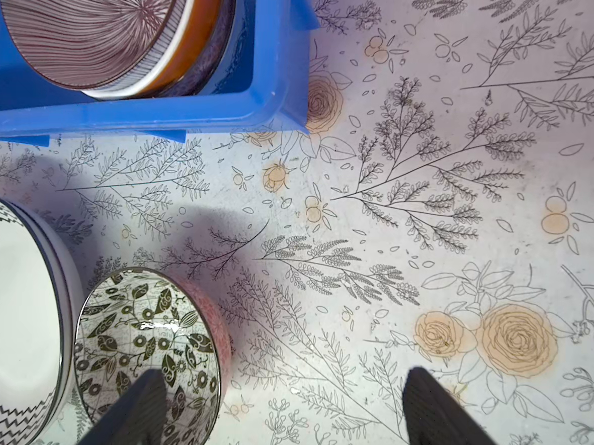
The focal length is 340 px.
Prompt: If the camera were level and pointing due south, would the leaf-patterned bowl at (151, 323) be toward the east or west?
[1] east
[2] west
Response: 1

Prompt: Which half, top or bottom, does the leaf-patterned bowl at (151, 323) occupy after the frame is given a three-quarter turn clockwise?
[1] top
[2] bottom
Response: 2

